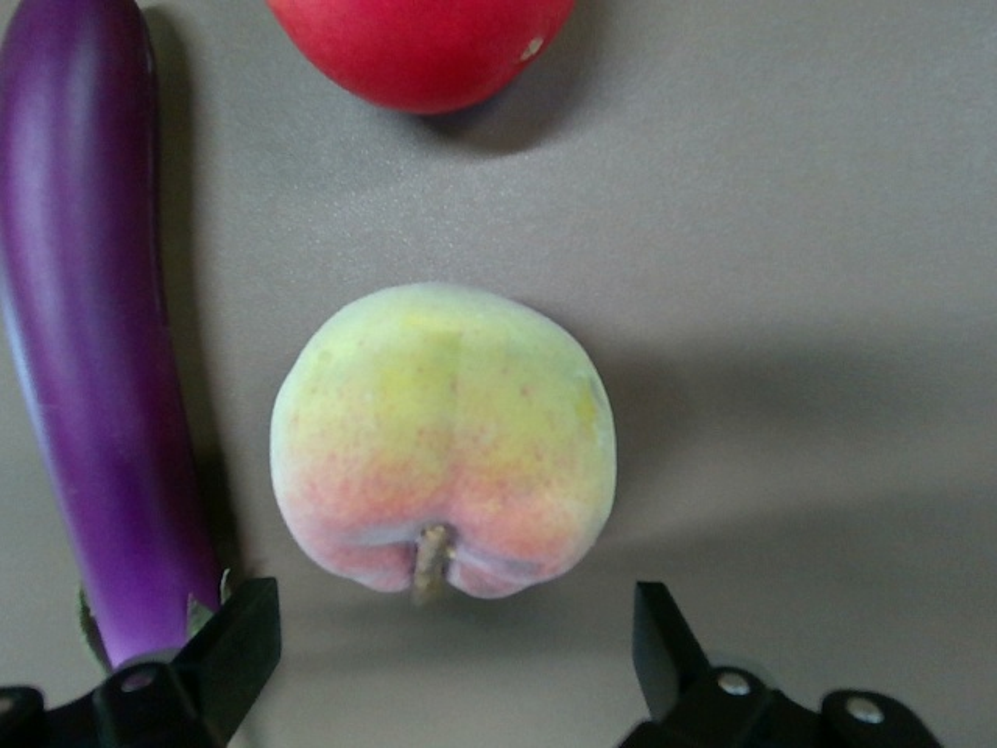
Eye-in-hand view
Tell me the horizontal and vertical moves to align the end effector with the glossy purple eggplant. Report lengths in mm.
left 102 and up 77

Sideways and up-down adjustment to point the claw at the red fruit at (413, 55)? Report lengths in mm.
left 8 and up 131

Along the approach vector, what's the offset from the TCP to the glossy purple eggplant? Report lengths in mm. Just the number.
8

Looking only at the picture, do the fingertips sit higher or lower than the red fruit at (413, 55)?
lower

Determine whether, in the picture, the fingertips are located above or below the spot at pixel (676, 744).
above

